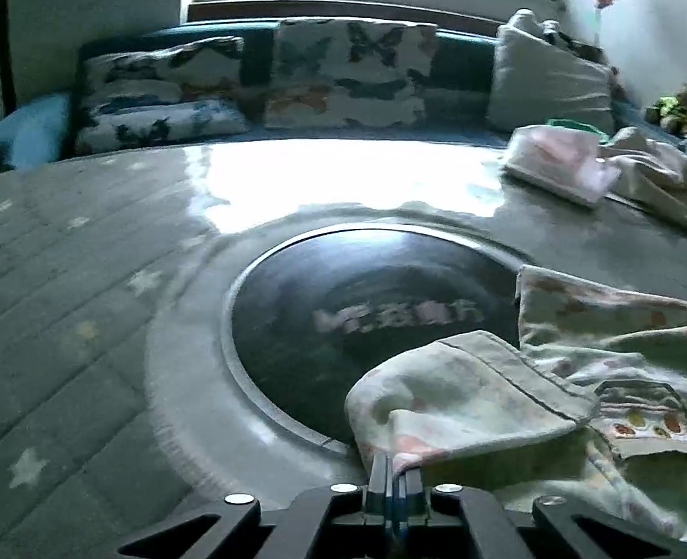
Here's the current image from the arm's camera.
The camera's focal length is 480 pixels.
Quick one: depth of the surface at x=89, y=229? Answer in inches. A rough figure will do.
15

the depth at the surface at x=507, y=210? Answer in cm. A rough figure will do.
46

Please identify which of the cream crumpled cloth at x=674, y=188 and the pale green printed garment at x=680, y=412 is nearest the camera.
pale green printed garment

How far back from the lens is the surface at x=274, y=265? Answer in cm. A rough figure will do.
35

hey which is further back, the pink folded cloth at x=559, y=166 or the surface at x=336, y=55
surface at x=336, y=55

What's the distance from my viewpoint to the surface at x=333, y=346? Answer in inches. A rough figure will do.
11

